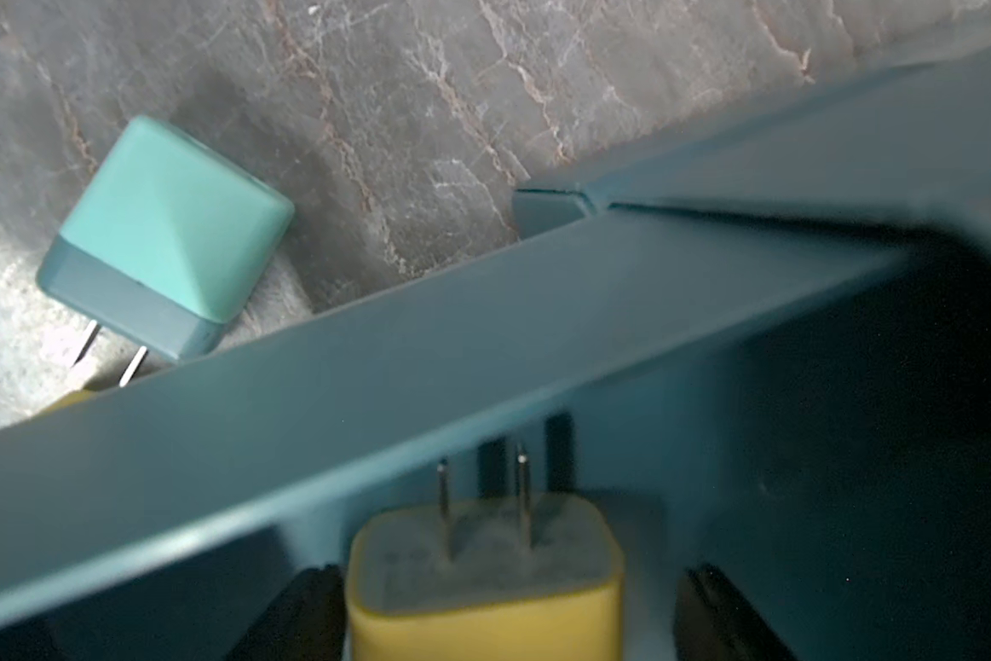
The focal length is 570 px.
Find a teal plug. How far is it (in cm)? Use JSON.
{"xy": [170, 234], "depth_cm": 13.7}
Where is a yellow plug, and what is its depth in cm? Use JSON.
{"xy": [483, 596], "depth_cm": 8.1}
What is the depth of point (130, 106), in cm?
15.4
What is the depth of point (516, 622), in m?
0.080
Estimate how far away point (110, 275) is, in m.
0.135
